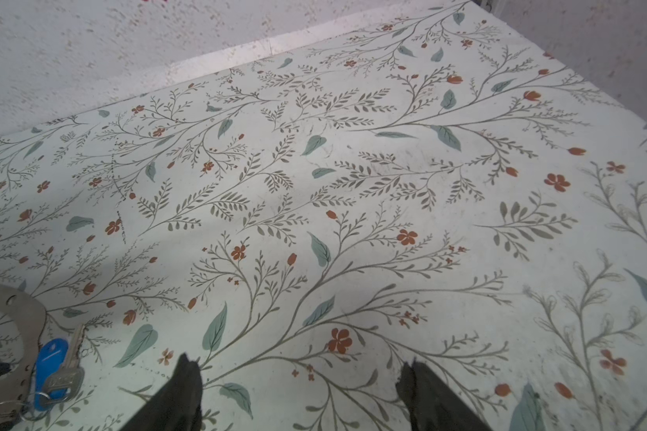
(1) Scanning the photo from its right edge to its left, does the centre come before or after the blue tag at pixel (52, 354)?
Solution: before
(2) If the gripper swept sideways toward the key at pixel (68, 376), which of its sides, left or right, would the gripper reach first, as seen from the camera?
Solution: right
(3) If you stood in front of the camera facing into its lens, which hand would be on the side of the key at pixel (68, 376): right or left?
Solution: right
